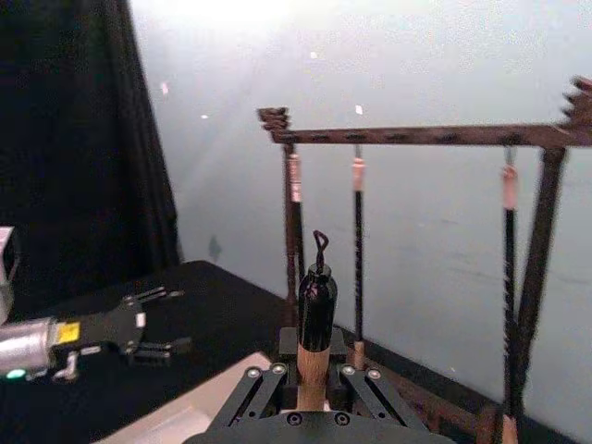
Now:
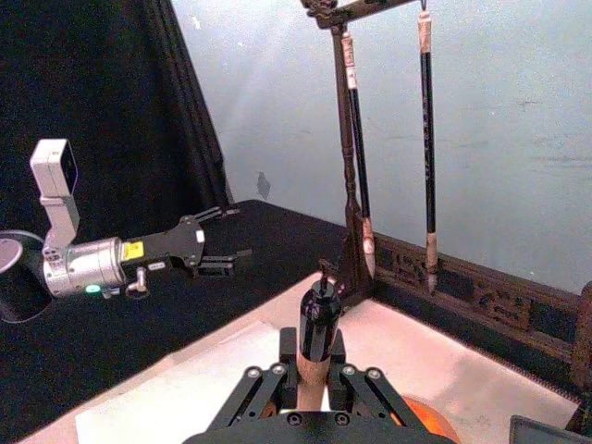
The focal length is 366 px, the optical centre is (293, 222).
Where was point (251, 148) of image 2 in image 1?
[205, 212]
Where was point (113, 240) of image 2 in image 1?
[47, 321]
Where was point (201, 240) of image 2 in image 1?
[141, 324]
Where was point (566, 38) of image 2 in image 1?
[476, 178]
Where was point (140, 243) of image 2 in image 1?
[76, 325]
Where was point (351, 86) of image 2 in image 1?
[295, 199]
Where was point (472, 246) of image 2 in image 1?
[401, 337]
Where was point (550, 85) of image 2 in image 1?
[465, 212]
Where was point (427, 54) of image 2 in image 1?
[359, 192]
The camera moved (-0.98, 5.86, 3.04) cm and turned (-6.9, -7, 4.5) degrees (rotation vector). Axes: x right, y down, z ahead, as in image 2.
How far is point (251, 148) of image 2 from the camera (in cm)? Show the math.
In image 1: (205, 212)
Lens distortion: small
Without the rotation = (205, 212) rotated by (6.9, 7, -4.5) degrees = (248, 173)
Disparity in y = 173 - 148 = 25 px
Pixels from centre = 173 - 222 = -49 px
Depth = (focal length · move down - pixels from centre · move ahead) / disparity = (366 · 5.86 - (-49) · 3.04) / 25 = (2144.76 - (-148.96)) / 25 = 2293.72 / 25 = 91.7 cm
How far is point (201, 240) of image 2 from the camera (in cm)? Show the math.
In image 1: (141, 324)
Lens distortion: small
Without the rotation = (141, 324) rotated by (6.9, 7, -4.5) degrees = (200, 284)
Disparity in y = 284 - 240 = 44 px
Pixels from centre = 284 - 222 = 62 px
Depth = (focal length · move down - pixels from centre · move ahead) / disparity = (366 · 5.86 - 62 · 3.04) / 44 = (2144.76 - 188.48) / 44 = 1956.28 / 44 = 44.5 cm
